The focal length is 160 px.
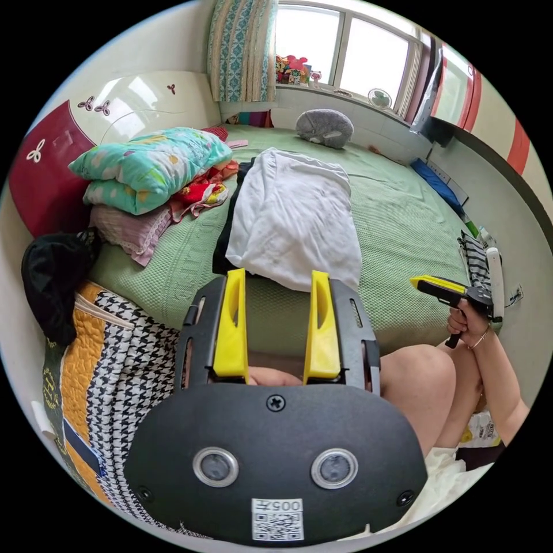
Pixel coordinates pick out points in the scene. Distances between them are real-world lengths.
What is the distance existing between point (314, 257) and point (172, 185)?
16.83 inches

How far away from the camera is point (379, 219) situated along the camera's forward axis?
554mm

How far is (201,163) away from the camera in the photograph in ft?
1.44

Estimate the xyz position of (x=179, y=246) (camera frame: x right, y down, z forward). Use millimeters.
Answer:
(-281, -94, 398)

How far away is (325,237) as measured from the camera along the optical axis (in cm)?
34.4

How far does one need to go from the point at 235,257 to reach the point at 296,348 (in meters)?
0.26

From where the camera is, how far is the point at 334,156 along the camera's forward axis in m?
0.92

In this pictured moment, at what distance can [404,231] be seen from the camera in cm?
54.2

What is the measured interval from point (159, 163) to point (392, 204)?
3.108ft

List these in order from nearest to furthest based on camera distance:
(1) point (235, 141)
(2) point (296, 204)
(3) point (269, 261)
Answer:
(3) point (269, 261) < (2) point (296, 204) < (1) point (235, 141)

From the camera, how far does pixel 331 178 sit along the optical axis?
0.41 m

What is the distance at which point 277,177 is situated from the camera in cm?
34.1

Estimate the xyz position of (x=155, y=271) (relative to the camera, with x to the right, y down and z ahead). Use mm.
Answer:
(-323, -25, 350)

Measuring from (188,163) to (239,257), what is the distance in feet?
1.30

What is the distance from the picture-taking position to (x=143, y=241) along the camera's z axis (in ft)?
1.11

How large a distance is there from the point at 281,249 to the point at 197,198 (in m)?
0.40

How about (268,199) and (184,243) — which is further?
(184,243)

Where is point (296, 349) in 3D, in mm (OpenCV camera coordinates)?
(42, 168, 371)

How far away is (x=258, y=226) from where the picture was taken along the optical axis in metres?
0.27

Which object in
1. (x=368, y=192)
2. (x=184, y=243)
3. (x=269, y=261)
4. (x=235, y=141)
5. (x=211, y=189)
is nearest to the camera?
(x=269, y=261)

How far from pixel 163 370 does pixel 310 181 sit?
0.69m

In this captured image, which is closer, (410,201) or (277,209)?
(277,209)

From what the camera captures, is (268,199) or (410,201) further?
(410,201)
